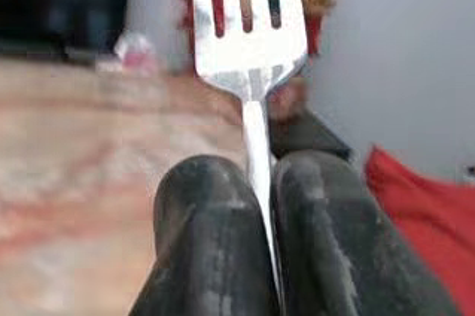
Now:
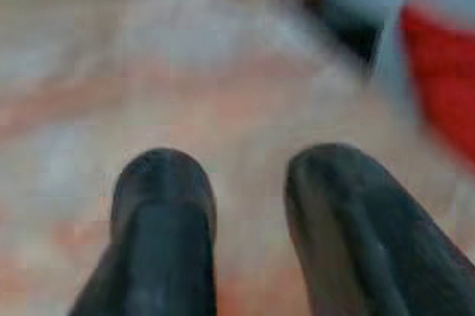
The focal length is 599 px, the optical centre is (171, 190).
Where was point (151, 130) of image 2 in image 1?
[142, 256]
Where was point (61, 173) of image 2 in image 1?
[57, 294]
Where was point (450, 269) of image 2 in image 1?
on the gripper
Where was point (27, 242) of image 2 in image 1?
out of view
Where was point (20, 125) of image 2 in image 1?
[20, 239]
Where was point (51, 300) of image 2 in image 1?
out of view
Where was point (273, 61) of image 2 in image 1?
hidden
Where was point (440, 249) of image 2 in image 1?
on the gripper
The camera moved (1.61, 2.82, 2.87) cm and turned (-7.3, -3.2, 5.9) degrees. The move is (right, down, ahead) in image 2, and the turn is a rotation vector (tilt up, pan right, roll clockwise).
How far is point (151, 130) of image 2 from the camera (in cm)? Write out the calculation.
In image 1: (142, 256)
Lens distortion: small
With the camera's turn undone = (142, 256) rotated by (7.3, 3.2, -5.9) degrees = (179, 180)
Shift in y = 180 - 130 = 50 px
Pixels from centre = 180 - 190 = -10 px
Depth = (focal length * move down - pixels from centre * move ahead) / shift = (599 * 2.82 - (-10) * 2.87) / 50 = (1689.18 - (-28.7)) / 50 = 1717.88 / 50 = 34.4 cm
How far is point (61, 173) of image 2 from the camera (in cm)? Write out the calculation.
In image 1: (57, 294)
Lens distortion: small
With the camera's turn undone = (57, 294) rotated by (7.3, 3.2, -5.9) degrees = (100, 225)
Shift in y = 225 - 173 = 52 px
Pixels from centre = 225 - 190 = 35 px
Depth = (focal length * move down - pixels from centre * move ahead) / shift = (599 * 2.82 - 35 * 2.87) / 52 = (1689.18 - 100.45) / 52 = 1588.73 / 52 = 30.6 cm
